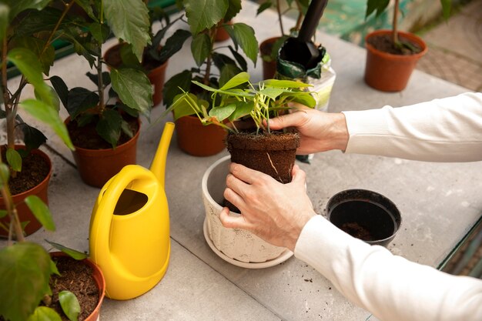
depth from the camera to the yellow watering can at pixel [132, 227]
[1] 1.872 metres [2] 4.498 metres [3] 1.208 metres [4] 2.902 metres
3
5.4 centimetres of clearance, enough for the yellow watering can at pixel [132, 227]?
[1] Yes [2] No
2
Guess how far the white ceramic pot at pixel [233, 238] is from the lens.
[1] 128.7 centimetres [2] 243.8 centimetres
1
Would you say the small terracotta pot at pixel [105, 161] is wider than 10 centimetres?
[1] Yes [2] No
1
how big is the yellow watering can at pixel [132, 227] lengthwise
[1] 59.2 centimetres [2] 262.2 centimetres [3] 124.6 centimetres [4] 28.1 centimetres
4
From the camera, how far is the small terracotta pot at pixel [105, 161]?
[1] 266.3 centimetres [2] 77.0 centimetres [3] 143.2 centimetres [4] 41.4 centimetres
3
